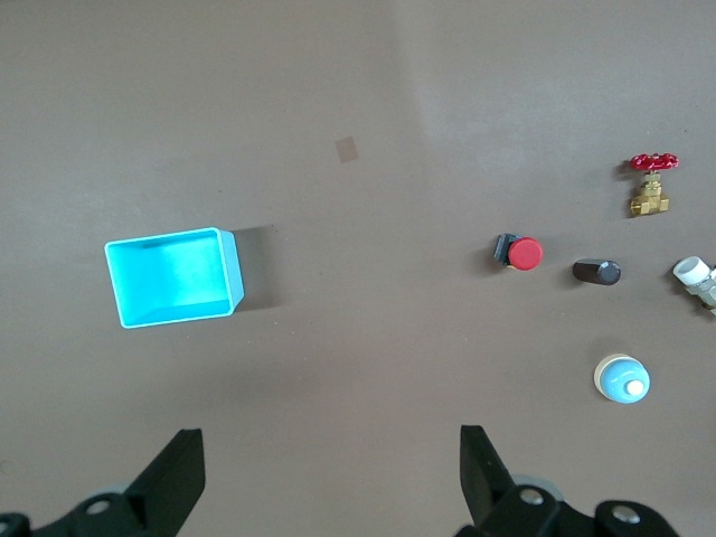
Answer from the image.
The width across the red button works out to 40 millimeters.
Measured from the camera, the red button is 501 millimeters away.
